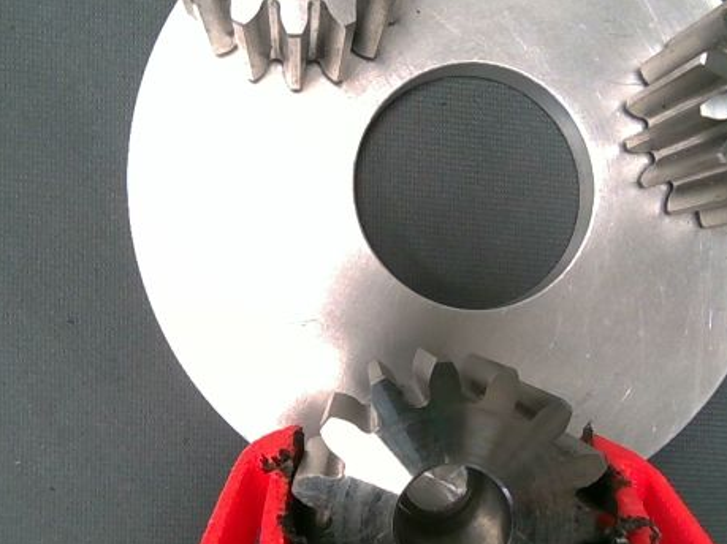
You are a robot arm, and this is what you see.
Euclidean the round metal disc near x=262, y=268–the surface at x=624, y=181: 0.079 m
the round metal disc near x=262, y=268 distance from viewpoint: 0.125 m
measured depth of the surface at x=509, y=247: 0.135 m
